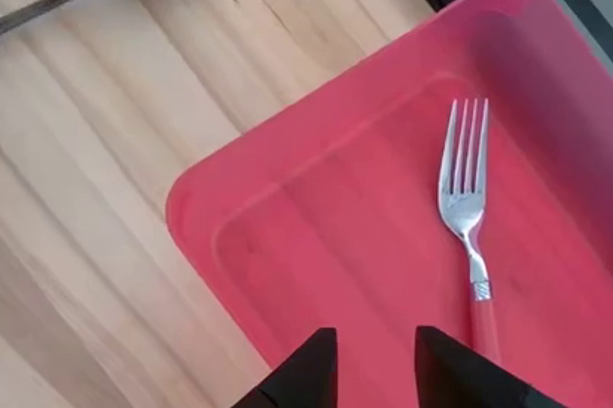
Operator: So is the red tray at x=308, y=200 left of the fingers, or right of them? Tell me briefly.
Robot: With the gripper as reference, the red tray at x=308, y=200 sits to the left.
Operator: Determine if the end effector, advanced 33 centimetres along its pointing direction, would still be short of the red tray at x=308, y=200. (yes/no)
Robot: no
